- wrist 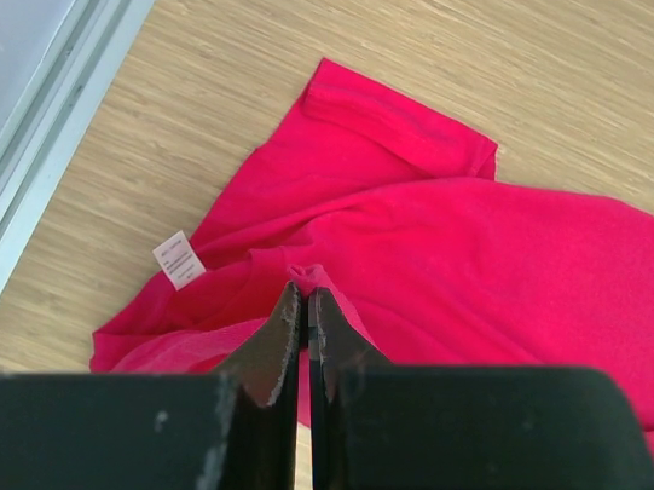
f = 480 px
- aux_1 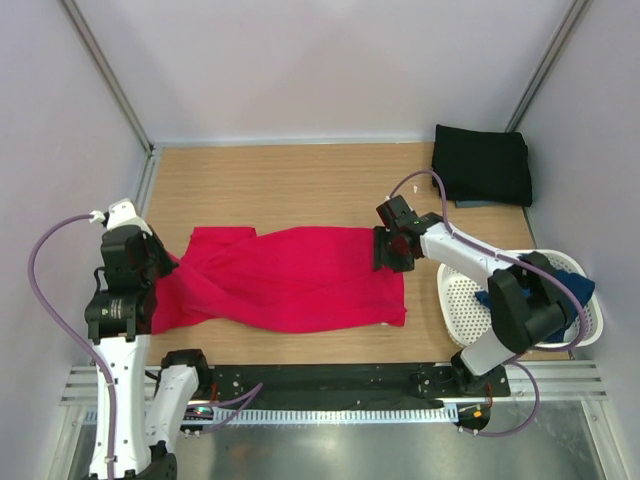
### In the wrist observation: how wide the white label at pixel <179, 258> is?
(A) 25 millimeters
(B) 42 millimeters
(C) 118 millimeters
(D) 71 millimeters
(A) 25 millimeters

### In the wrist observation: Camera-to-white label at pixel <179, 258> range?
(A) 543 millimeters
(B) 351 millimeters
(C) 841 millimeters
(B) 351 millimeters

